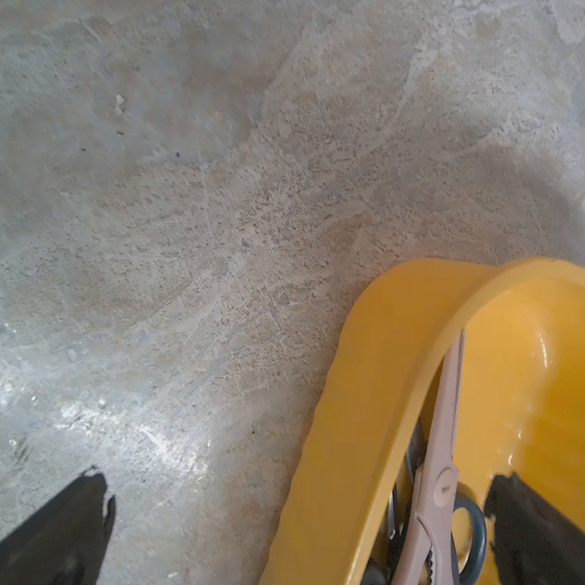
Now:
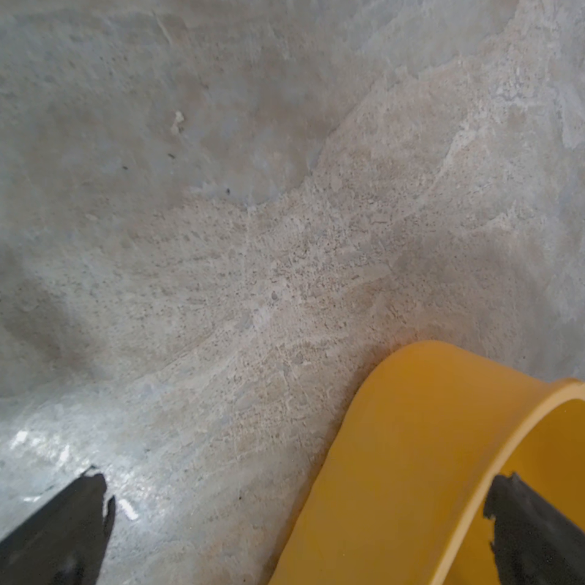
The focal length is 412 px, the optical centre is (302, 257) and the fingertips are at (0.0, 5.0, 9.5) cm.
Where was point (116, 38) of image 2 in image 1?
[54, 47]
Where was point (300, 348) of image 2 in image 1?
[284, 289]
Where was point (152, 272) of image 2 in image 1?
[125, 233]
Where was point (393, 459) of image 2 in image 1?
[376, 378]
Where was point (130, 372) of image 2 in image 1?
[124, 320]
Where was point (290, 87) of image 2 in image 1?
[217, 52]
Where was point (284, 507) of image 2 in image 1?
[300, 442]
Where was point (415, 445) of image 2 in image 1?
[392, 360]
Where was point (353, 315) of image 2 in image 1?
[335, 253]
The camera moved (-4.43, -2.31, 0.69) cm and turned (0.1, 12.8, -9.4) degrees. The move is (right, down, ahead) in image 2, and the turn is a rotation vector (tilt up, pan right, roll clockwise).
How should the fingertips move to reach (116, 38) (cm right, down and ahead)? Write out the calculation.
Same point in image 1: (54, 47)
Lens distortion: small
Corrected for the turn = (54, 47) rotated by (-0.1, -12.8, 9.4) degrees = (-45, -41)
Shift in x = -45 - 116 = -161 px
Pixels from centre = -45 - 302 = -347 px
Depth = (focal length * move right - pixels from centre * move ahead) / shift = (412 * (-4.43) - (-347) * 0.69) / (-161) = (-1825.16 - (-239.43)) / (-161) = -1585.73 / (-161) = 9.8 cm
Right of the camera ≈ -4.5 cm
Down from the camera ≈ -4.9 cm
From the fingertips = (right, down, depth) - fingertips = (-4.5, -4.9, 9.8) - (0.0, 5.0, 9.5) = (-4.5, -9.9, 0.3) cm
Would the fingertips close on that exact spot? no
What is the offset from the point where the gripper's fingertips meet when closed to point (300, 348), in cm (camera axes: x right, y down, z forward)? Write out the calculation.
Same point in image 1: (284, 289)
Lens distortion: small
Corrected for the turn = (284, 289) rotated by (-0.1, -12.8, 9.4) degrees = (184, 280)
Shift in x = 184 - 300 = -116 px
Pixels from centre = 184 - 302 = -118 px
Depth = (focal length * move right - pixels from centre * move ahead) / shift = (412 * (-4.43) - (-118) * 0.69) / (-116) = (-1825.16 - (-81.42)) / (-116) = -1743.74 / (-116) = 15.0 cm
Right of the camera ≈ -0.1 cm
Down from the camera ≈ 3.1 cm
From the fingertips = (right, down, depth) - fingertips = (-0.1, 3.1, 15.0) - (0.0, 5.0, 9.5) = (-0.1, -1.9, 5.5) cm
Would the fingertips close on that exact spot? no
